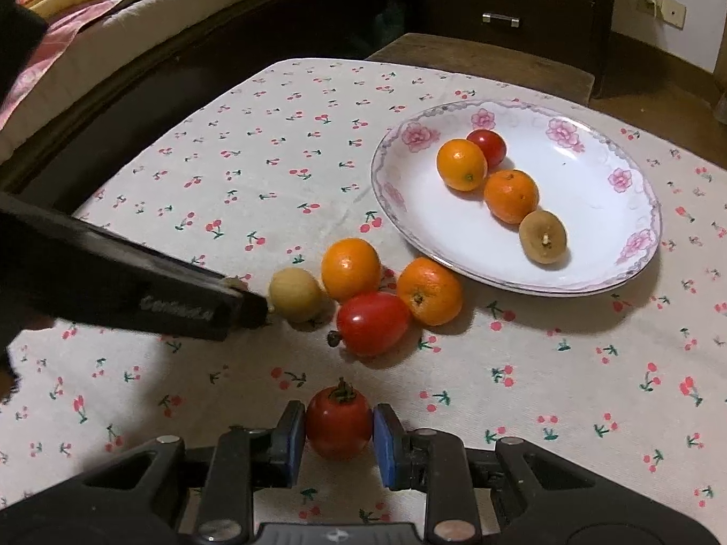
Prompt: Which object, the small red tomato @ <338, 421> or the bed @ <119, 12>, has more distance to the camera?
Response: bed

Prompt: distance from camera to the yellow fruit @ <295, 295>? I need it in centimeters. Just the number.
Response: 20.6

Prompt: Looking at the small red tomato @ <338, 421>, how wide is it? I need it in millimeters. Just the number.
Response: 25

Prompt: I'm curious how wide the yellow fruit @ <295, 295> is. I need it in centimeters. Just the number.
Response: 2.8

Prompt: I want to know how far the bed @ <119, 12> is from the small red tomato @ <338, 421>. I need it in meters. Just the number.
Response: 0.479

